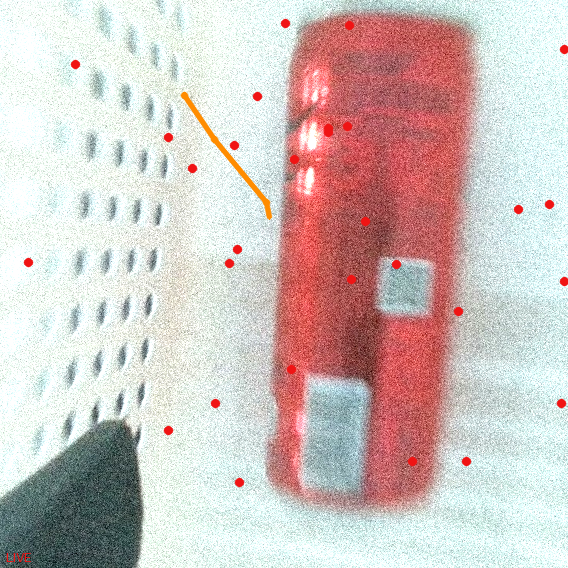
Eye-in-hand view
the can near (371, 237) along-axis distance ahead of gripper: 8.9 cm
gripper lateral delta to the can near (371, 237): right by 0.6 cm
